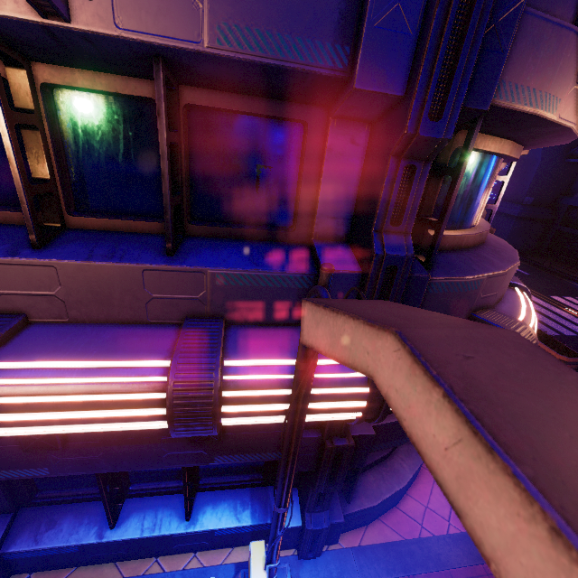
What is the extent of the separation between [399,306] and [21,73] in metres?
3.41

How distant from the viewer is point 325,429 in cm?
385

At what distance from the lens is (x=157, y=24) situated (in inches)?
78.7

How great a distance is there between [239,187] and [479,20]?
2.34m

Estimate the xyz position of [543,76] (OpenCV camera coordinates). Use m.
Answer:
(2.27, -1.90, 2.58)

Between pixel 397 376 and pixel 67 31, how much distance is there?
295cm

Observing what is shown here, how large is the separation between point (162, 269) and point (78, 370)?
1.07 metres

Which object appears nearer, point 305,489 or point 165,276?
point 165,276

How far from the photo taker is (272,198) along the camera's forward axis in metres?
3.31

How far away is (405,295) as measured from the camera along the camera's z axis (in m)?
3.14

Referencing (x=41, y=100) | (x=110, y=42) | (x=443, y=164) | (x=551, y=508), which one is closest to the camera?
(x=551, y=508)

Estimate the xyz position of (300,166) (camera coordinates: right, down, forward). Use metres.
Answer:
(0.12, -1.33, 3.14)

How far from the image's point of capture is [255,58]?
2.16 metres

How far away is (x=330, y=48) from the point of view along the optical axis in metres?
2.20

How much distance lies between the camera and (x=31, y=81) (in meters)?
2.40

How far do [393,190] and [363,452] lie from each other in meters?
3.69

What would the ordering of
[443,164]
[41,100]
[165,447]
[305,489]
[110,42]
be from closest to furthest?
[110,42]
[41,100]
[443,164]
[165,447]
[305,489]

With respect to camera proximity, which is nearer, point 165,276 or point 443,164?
point 165,276

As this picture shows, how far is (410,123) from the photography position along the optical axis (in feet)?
7.35

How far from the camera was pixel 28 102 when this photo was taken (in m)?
2.43

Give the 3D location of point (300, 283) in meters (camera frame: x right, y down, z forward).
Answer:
(0.12, -0.06, 3.04)

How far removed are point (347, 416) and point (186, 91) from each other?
3.38 m

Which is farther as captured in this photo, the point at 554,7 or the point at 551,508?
the point at 554,7
